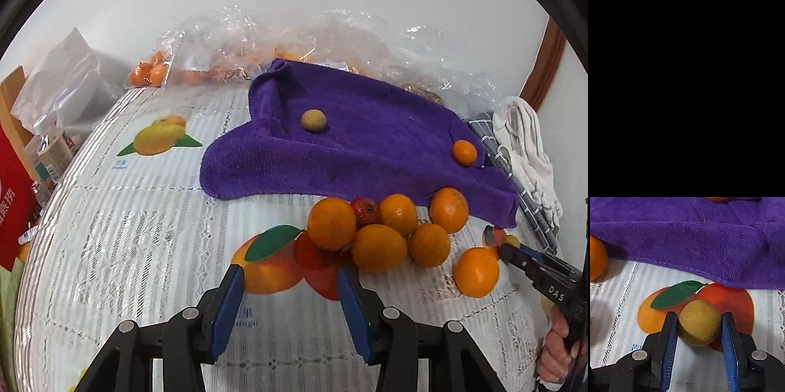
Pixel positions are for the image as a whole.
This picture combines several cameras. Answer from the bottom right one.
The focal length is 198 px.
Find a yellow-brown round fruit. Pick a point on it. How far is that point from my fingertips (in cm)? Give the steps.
Where the fingertips would meet: pixel (699, 321), depth ≈ 12.9 cm
Yellow-brown round fruit: pixel (699, 327), depth ≈ 10.5 cm
Forward = object depth − fingertip depth = 10.5 − 12.9 = -2.4 cm
Right of the fingertips ≈ 0.0 cm
Down from the fingertips ≈ -0.4 cm
Distance = √(forward² + right² + down²) = √((-2.4)² + 0.0² + (-0.4)²) = 2.4 cm
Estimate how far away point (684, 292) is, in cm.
14.7
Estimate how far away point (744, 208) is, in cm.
18.8
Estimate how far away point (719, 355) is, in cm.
11.5
